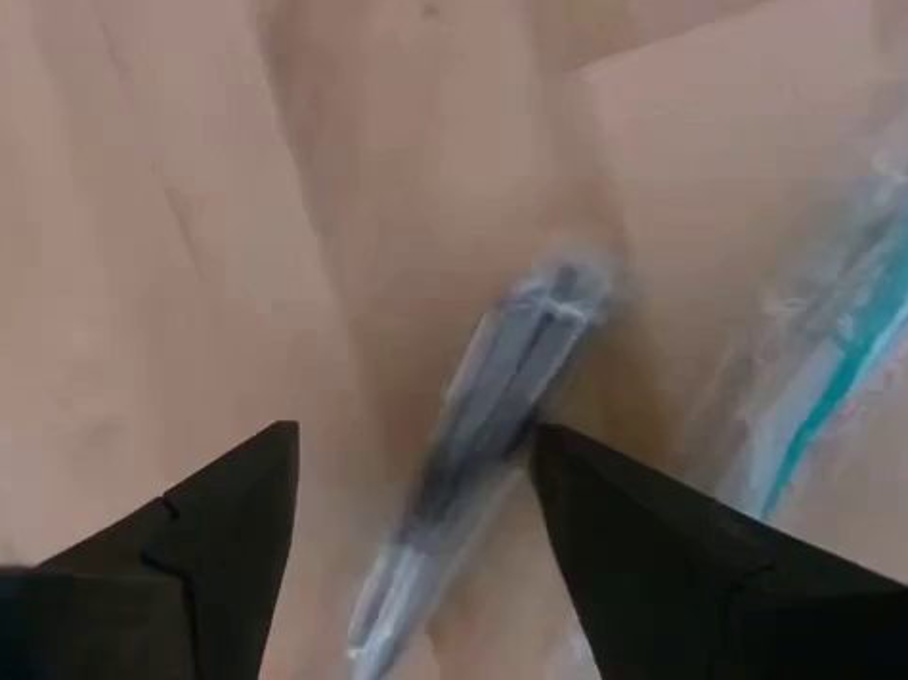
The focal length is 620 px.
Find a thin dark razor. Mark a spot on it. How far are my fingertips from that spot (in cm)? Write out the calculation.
Where the fingertips would meet: pixel (433, 445), depth: about 10.9 cm
Thin dark razor: pixel (484, 423), depth: about 10.9 cm
Ahead = object depth - fingertip depth = 10.9 - 10.9 = 0.0 cm
Right of the fingertips: about 0.9 cm
Down from the fingertips: about -0.4 cm
Straight-line distance = sqrt(ahead^2 + right^2 + down^2) = sqrt(0.0^2 + 0.9^2 + (-0.4)^2) = 1.0 cm
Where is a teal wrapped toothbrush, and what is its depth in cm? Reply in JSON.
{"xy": [857, 319], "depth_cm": 9.3}
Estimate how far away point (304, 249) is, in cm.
11.5
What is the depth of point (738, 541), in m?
0.064
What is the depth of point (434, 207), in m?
0.108
